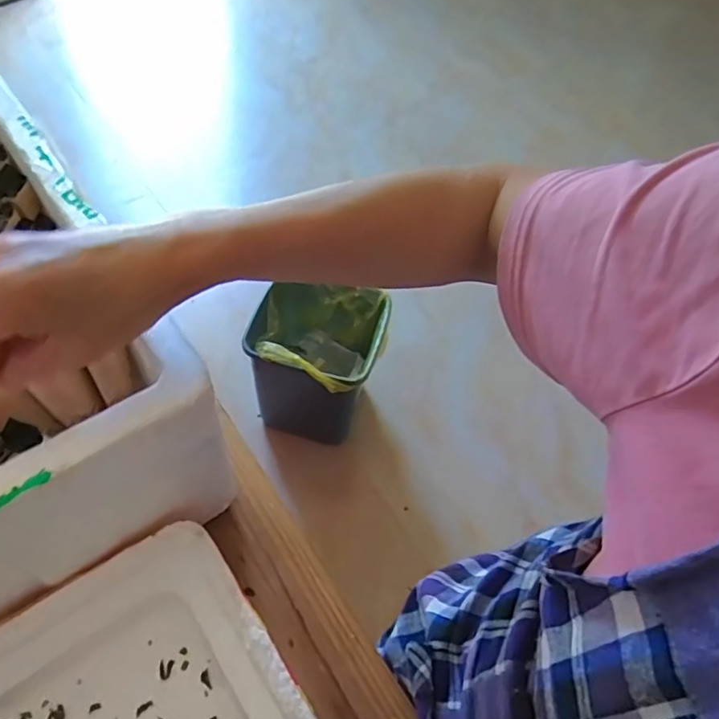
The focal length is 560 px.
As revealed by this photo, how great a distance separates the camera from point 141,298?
25.9 cm

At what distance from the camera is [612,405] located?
25.0 cm

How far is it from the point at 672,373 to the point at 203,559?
0.276 meters

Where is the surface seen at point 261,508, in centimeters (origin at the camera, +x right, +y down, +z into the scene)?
(-7.7, 11.5, 42.6)

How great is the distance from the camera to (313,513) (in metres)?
0.962

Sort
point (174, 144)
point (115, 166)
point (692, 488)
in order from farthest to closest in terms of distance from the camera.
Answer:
point (174, 144) > point (115, 166) > point (692, 488)

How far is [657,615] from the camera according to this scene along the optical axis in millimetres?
207

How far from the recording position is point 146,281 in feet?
0.841

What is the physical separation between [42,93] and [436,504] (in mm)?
1538

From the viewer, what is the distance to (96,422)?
27.1 centimetres

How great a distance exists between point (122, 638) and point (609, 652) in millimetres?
275

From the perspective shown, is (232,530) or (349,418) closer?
(232,530)

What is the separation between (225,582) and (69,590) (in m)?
0.094

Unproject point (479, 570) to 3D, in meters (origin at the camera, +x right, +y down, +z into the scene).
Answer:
(0.095, 0.170, 0.462)

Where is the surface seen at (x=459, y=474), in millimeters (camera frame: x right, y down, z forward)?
(196, 227, 1128)

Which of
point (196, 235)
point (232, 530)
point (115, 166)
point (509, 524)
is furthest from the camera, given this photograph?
point (115, 166)

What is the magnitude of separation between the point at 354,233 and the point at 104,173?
55.93 inches

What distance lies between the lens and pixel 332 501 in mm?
991

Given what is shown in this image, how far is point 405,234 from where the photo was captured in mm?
335

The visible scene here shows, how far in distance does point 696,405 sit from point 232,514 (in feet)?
1.035

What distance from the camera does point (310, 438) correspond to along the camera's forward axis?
1076 mm

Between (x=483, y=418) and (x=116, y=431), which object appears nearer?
(x=116, y=431)

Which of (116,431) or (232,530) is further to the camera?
(232,530)
